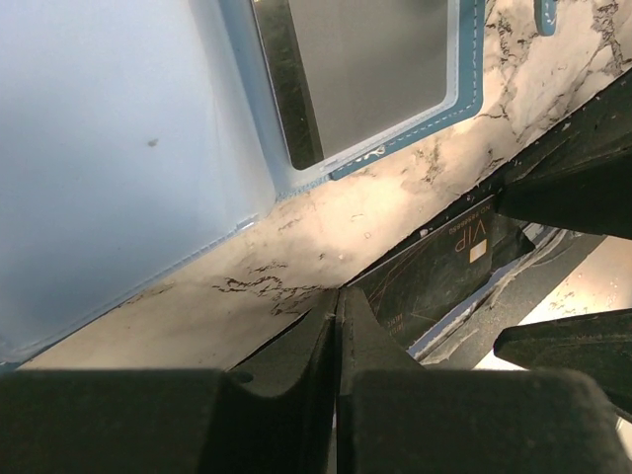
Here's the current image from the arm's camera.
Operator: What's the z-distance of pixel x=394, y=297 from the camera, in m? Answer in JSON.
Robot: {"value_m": 0.168}
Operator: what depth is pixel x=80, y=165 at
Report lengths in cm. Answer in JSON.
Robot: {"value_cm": 7.3}
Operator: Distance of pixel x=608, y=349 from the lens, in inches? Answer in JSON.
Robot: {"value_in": 4.5}
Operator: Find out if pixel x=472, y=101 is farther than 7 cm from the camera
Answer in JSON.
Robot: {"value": true}
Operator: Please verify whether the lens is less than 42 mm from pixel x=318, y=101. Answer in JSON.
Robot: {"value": false}
